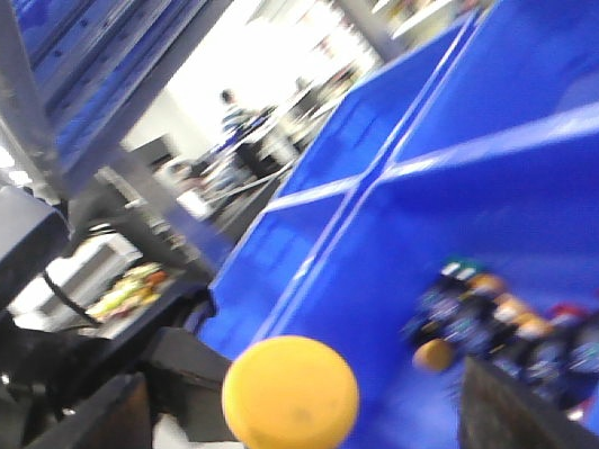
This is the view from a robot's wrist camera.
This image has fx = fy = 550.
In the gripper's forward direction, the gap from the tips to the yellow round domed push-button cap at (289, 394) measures 0.03 m.
